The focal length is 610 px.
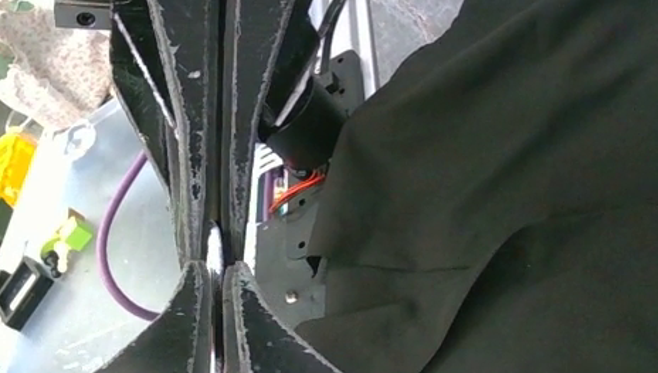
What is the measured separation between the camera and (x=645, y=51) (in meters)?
0.38

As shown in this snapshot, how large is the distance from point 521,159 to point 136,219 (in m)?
0.39

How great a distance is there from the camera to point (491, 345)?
0.34 m

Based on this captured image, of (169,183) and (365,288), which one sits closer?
(169,183)

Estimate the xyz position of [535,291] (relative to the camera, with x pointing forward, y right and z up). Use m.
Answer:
(0.343, 0.106, -0.056)

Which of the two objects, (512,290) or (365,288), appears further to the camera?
(365,288)

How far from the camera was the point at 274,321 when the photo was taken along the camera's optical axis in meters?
0.10

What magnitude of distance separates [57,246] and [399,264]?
0.44 m

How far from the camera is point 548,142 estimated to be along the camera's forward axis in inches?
15.23

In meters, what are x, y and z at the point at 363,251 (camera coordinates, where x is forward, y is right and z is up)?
(0.411, 0.021, -0.043)

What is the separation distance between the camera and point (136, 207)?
63.4 centimetres

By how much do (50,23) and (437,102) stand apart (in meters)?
0.59

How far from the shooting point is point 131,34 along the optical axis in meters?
0.17

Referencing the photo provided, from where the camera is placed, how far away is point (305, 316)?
1.367 ft

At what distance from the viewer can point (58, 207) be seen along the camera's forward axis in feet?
2.46

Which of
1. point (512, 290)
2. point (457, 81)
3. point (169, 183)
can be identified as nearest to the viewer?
point (169, 183)

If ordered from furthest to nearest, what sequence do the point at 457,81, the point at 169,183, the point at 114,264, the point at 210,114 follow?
the point at 114,264, the point at 457,81, the point at 169,183, the point at 210,114

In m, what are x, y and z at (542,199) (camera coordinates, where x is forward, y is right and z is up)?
(0.370, 0.118, -0.008)

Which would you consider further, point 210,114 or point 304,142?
point 304,142

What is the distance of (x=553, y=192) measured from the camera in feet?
1.21

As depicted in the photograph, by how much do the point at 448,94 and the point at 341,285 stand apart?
0.479 feet

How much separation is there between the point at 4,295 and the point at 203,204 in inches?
24.69

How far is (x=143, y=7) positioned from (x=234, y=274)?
3.42 inches
